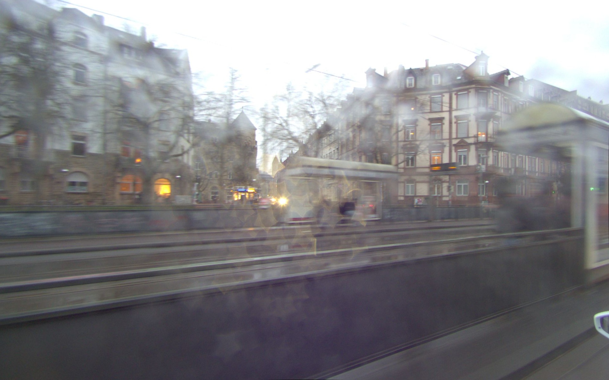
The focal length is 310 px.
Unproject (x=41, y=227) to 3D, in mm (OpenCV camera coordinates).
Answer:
(-7536, 975, 8865)

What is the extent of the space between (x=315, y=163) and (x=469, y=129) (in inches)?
1390

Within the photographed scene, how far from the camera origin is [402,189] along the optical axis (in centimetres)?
4338

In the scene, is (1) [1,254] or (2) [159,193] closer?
(1) [1,254]

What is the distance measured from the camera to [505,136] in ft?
18.7

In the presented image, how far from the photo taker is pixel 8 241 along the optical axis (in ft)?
26.2

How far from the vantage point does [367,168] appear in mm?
13748

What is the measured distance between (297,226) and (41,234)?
8170 millimetres

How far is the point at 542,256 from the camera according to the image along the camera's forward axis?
4.08 meters

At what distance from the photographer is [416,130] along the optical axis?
42.8 metres

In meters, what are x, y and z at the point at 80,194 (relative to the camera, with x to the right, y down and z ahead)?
(-22.81, 0.20, 31.52)

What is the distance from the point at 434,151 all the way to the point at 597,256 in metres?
40.0

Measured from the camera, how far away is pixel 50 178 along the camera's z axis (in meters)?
29.8

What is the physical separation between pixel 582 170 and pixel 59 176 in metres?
38.0

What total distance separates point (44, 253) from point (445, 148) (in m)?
42.8

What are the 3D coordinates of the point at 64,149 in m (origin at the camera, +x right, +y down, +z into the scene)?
(-23.70, -3.97, 30.49)

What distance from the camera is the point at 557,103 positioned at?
5107mm

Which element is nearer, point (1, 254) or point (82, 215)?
point (1, 254)

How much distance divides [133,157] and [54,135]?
6.98 metres

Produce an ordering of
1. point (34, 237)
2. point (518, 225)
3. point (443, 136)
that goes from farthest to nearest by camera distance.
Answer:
point (443, 136), point (34, 237), point (518, 225)

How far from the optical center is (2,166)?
2695 centimetres

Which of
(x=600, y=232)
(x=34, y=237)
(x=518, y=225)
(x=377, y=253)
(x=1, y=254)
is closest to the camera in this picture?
(x=518, y=225)

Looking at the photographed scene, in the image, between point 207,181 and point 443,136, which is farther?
point 207,181
